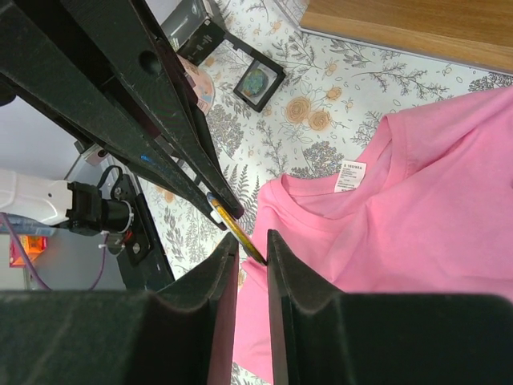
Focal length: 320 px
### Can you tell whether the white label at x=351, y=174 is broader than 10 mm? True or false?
True

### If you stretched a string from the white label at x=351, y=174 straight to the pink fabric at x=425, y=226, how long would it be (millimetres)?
98

